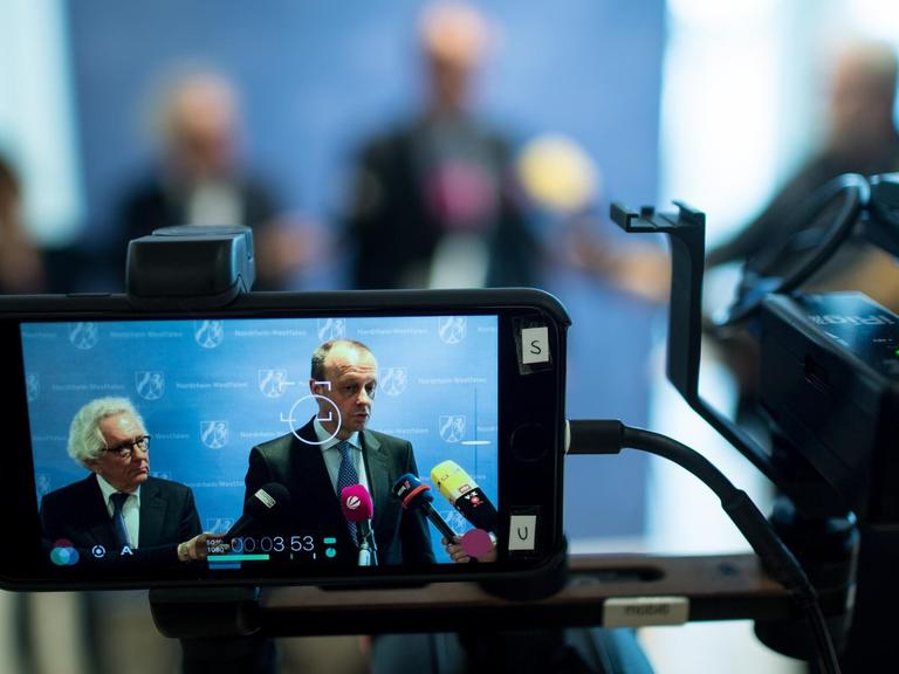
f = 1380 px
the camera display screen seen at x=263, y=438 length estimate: 11.9 cm
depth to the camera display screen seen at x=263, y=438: 35.4 cm
